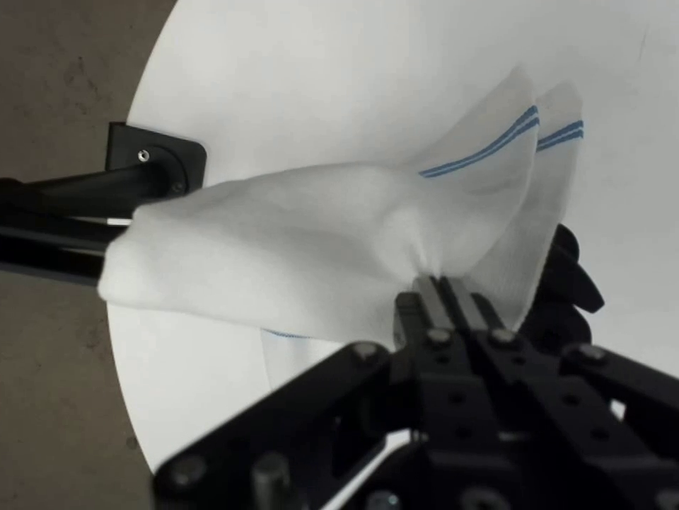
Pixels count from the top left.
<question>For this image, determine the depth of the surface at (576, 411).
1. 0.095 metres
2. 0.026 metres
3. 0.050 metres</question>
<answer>1</answer>
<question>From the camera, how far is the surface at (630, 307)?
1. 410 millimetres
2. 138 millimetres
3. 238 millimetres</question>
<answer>1</answer>
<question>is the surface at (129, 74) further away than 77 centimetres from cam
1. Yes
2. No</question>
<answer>1</answer>
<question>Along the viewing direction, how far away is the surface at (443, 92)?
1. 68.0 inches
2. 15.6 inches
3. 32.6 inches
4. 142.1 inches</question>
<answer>2</answer>
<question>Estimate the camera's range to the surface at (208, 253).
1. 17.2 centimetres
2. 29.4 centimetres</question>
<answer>1</answer>
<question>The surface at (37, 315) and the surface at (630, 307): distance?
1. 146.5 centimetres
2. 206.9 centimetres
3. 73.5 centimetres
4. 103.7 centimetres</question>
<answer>1</answer>
